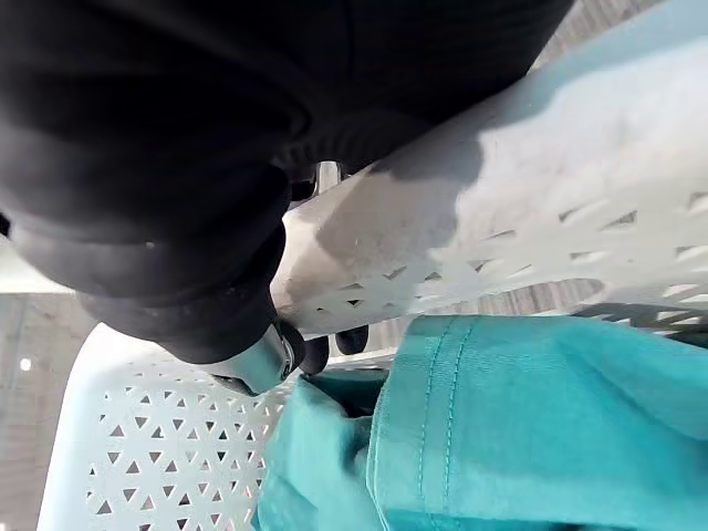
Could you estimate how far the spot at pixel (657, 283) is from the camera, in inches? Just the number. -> 3.4
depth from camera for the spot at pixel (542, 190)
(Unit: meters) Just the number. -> 0.062
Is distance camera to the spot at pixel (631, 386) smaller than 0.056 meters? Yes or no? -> no
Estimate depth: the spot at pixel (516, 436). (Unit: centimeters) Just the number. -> 8.9
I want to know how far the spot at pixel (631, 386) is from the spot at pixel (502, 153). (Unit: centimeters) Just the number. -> 7.3
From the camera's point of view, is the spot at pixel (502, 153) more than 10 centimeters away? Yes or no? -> no
